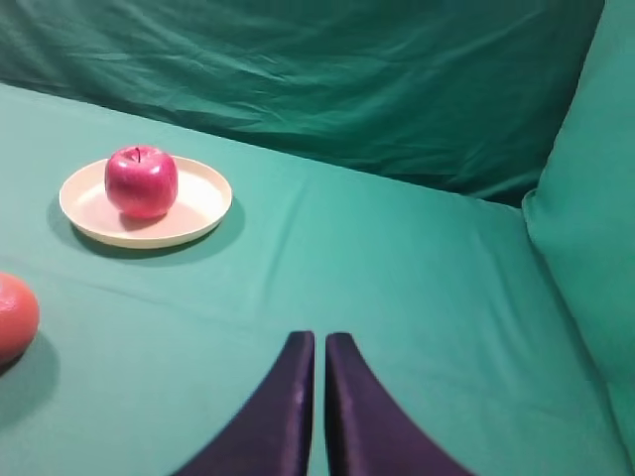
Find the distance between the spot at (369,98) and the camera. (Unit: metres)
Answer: 0.654 metres
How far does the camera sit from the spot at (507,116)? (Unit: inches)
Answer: 24.8 inches
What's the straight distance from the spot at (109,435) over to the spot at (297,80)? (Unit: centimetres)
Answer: 43.4 centimetres
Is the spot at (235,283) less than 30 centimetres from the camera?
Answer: no
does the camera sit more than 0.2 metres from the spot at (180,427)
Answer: yes
